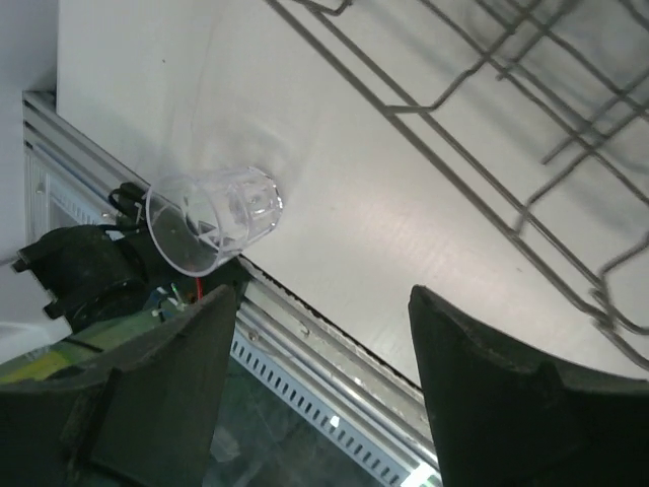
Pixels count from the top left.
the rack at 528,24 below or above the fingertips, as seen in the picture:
Above
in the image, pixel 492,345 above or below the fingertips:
Below
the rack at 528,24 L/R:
Right
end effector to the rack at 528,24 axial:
6 inches
